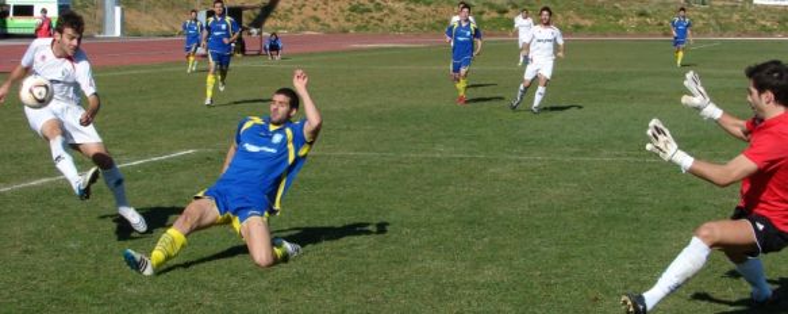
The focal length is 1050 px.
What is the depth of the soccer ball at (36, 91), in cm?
903.1
